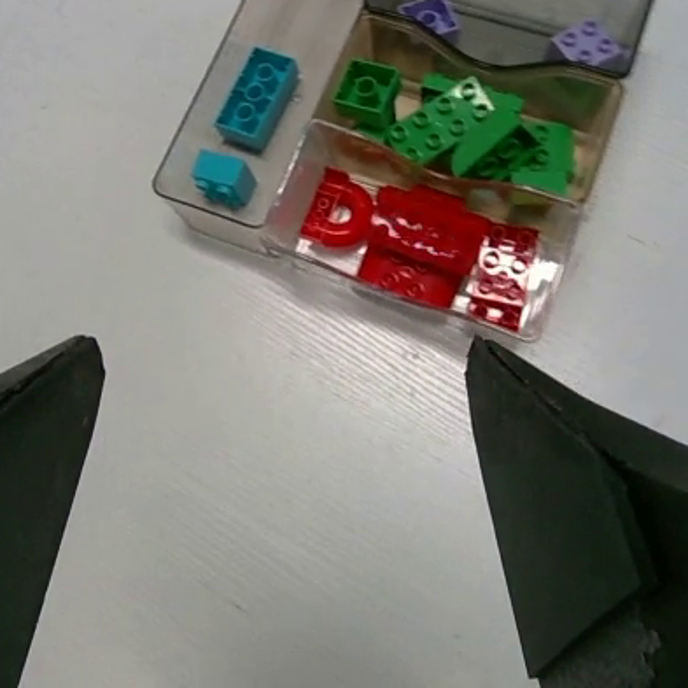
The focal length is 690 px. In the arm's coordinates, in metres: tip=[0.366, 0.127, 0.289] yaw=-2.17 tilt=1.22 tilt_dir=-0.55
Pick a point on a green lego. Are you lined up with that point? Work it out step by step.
Green lego: at (368, 91)
Spot straight below the gripper: (367, 456)
Offset right in the image ≈ 0.010 m
Offset up in the image ≈ 0.215 m
Image right, in the arm's axes = (cos(yaw), sin(yaw)) = (cos(-2.17), sin(-2.17)) = (-0.564, -0.826)
Image up, in the arm's axes = (-sin(yaw), cos(yaw)) = (0.826, -0.564)
Move = offset right × image right + offset up × image up = 0.010 × (-0.564, -0.826) + 0.215 × (0.826, -0.564) = (0.172, -0.130) m
Goal = tip + move = (0.366, 0.127) + (0.172, -0.130) = (0.538, -0.003) m
Length of the move = √(0.172² + (-0.130)²) = 0.216 m
Lined up (within 0.02 m)? 0.216 ≥ 0.02, so no
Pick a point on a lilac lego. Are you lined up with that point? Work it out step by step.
Lilac lego: at (435, 13)
Spot straight below the gripper: (367, 456)
Offset right in the image ≈ 0.054 m
Offset up in the image ≈ 0.280 m
Image right, in the arm's axes = (cos(yaw), sin(yaw)) = (cos(-2.17), sin(-2.17)) = (-0.564, -0.826)
Image up, in the arm's axes = (-sin(yaw), cos(yaw)) = (0.826, -0.564)
Move = offset right × image right + offset up × image up = 0.054 × (-0.564, -0.826) + 0.280 × (0.826, -0.564) = (0.201, -0.203) m
Goal = tip + move = (0.366, 0.127) + (0.201, -0.203) = (0.567, -0.076) m
Length of the move = √(0.201² + (-0.203)²) = 0.286 m
Lined up (within 0.02 m)? 0.286 ≥ 0.02, so no
